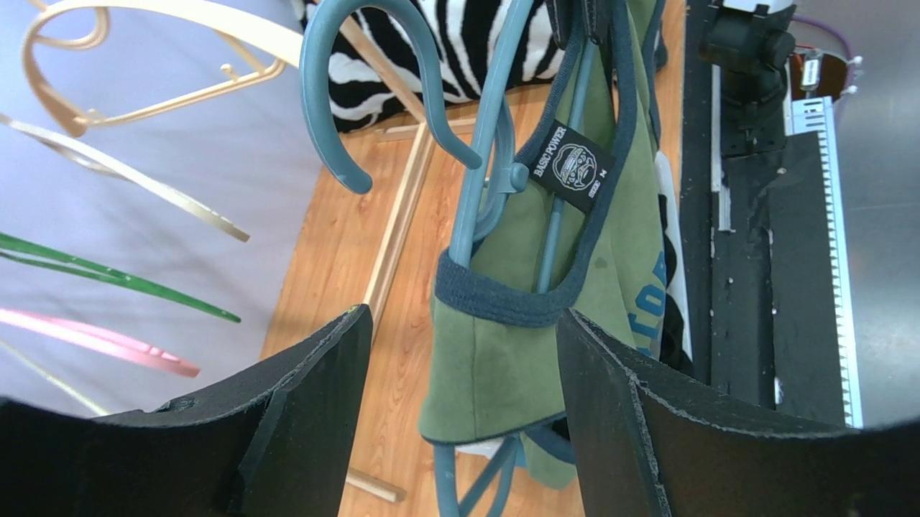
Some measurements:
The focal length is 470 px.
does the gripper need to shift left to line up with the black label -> No
